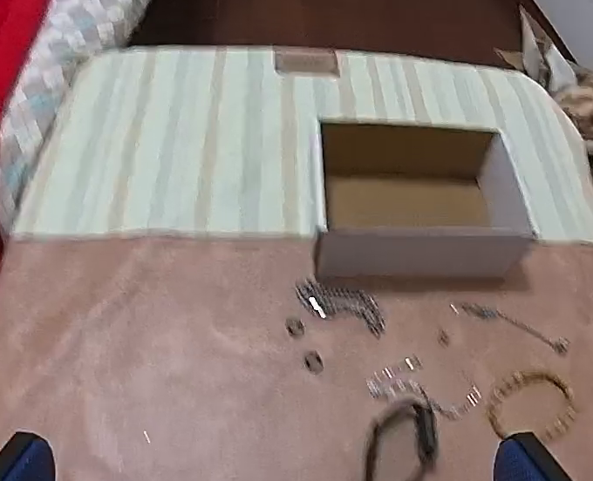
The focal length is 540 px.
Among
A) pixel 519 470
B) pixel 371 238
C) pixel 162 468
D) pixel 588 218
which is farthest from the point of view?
pixel 588 218

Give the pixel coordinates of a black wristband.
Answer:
(403, 451)

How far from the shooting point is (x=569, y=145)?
1.877ft

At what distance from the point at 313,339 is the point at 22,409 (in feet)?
0.81

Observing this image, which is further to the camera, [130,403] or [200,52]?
[200,52]

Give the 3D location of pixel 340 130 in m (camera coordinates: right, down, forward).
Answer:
(0.041, -0.101, 0.484)

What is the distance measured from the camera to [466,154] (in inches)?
20.01

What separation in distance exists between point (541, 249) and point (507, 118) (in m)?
0.18

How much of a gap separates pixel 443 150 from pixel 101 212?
1.095 feet

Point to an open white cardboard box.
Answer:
[420,220]

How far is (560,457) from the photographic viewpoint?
1.231 ft

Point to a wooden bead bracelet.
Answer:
(534, 405)

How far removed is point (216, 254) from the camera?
0.47m

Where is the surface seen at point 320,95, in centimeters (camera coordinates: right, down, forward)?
(2.8, -16.5, 59.1)

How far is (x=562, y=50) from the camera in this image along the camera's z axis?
4.573ft

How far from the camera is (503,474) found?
4.18 inches

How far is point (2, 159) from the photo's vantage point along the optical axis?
1.618 feet

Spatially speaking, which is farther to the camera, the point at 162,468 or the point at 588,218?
the point at 588,218

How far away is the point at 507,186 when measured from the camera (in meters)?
0.46

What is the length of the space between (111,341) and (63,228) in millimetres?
131
